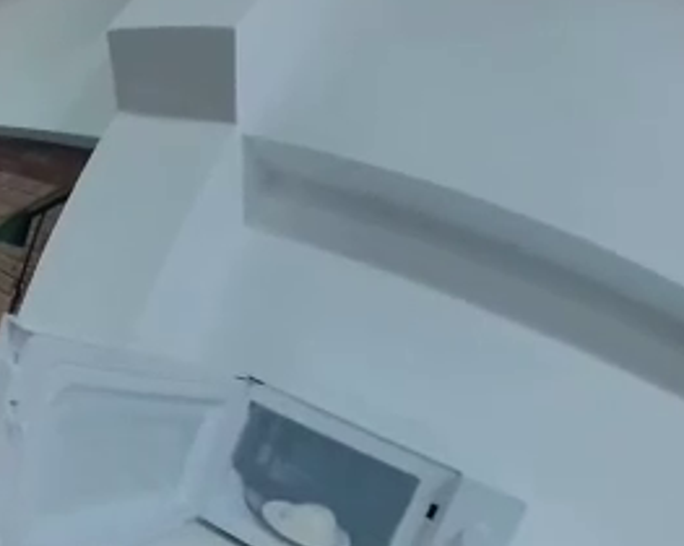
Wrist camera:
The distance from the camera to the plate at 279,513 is 543 mm.
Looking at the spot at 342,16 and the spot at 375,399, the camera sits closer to the spot at 375,399.
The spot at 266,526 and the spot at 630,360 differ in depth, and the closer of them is the spot at 266,526.
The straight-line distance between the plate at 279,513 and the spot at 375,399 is 339 mm.
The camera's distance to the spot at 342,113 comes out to 884 mm.
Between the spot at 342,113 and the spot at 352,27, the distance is 301 mm.
